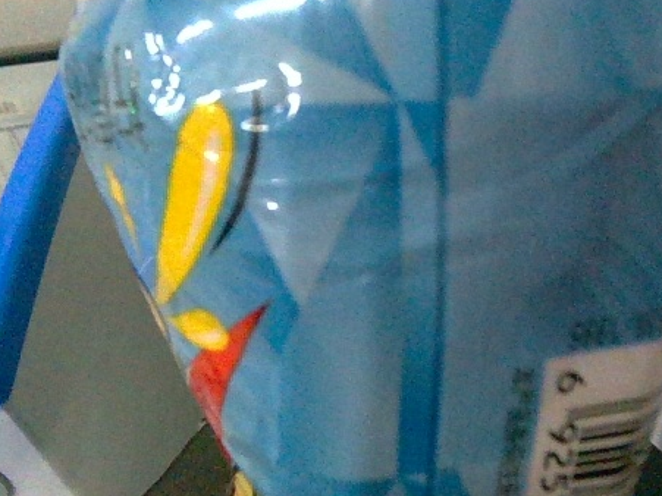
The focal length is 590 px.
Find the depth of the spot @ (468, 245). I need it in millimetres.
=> 57 millimetres
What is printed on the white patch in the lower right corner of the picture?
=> A barcode
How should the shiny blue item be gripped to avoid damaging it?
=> Gently, without squeezing hard
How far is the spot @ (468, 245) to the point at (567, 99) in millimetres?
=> 17 millimetres
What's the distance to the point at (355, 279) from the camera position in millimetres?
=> 58 millimetres
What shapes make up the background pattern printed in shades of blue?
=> Triangles
